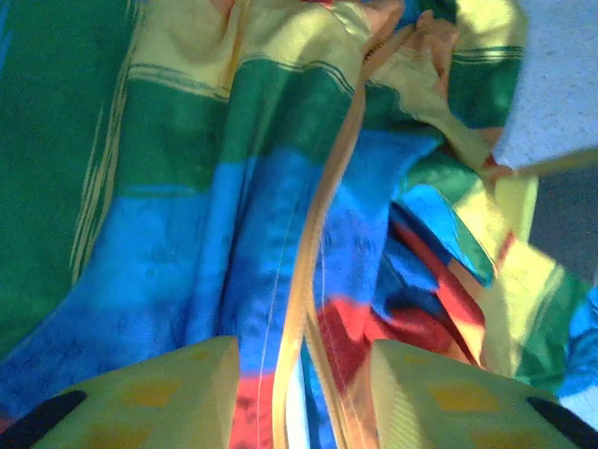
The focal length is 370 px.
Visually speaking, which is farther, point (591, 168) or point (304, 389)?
point (304, 389)

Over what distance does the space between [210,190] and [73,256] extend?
7.2cm

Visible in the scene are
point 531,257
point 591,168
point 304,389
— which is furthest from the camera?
point 531,257

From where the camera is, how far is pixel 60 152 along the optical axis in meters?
0.173

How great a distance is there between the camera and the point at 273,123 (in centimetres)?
18.7

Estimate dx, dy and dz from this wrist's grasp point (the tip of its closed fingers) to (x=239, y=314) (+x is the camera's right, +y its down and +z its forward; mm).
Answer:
(-30, 9, 82)

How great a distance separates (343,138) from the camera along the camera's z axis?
0.590ft

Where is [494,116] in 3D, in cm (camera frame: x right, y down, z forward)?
(13.6, -7.4, 25.0)

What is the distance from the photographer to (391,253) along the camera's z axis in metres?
0.222

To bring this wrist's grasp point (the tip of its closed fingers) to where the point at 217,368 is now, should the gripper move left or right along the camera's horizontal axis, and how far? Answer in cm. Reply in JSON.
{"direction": "left", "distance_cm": 1.8}

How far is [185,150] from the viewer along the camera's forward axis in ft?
0.578

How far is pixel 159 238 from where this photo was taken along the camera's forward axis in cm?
17.4

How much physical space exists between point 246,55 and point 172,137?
0.190 feet

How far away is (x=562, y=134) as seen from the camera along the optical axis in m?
0.338

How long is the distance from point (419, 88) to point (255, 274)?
0.157 m

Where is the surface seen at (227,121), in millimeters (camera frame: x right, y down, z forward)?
(-35, -51, 180)

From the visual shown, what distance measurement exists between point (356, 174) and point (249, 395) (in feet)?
0.394

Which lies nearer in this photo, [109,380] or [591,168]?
[109,380]

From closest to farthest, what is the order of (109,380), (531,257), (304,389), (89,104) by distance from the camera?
1. (109,380)
2. (89,104)
3. (304,389)
4. (531,257)

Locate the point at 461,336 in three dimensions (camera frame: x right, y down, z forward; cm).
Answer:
(10.8, 7.5, 24.1)

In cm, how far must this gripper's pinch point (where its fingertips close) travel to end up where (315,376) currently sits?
11.6

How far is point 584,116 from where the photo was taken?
1.159 ft

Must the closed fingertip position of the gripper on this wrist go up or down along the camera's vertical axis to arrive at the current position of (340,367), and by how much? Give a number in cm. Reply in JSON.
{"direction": "down", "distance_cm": 4.7}

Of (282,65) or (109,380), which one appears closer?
(109,380)

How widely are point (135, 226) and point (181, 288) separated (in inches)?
1.48

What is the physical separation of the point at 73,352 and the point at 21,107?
0.382ft

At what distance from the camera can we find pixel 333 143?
17.8cm
